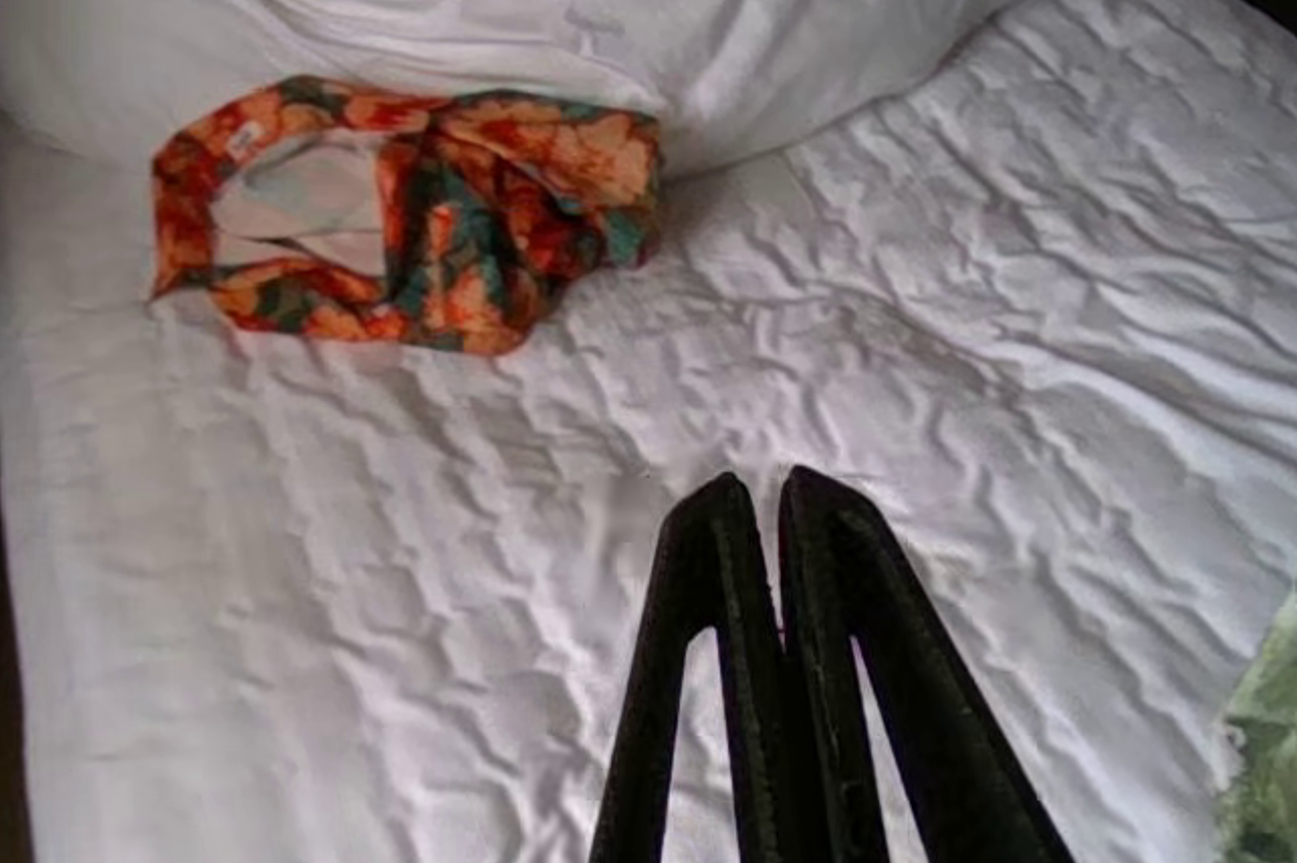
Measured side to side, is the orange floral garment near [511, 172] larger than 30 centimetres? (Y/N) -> N
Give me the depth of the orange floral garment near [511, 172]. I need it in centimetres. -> 102.7
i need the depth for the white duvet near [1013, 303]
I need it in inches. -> 38.8
